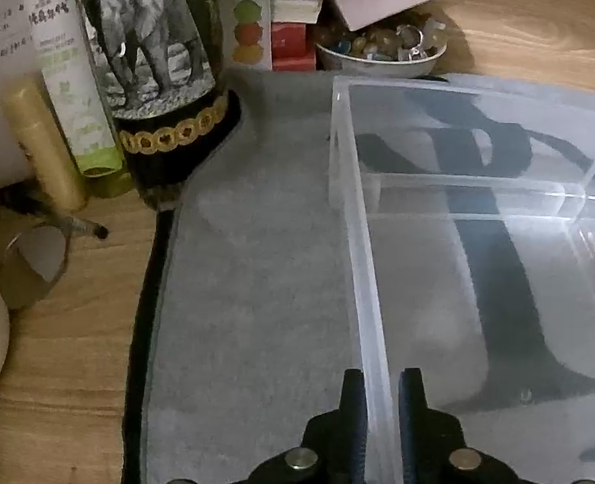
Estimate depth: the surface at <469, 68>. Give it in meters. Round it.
0.36 meters.
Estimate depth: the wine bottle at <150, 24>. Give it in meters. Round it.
0.15 meters.
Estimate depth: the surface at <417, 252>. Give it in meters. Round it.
0.20 meters.
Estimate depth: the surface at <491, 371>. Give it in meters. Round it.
0.16 meters.
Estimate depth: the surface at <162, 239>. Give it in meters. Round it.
0.22 meters.
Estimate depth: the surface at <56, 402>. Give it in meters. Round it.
0.17 meters.
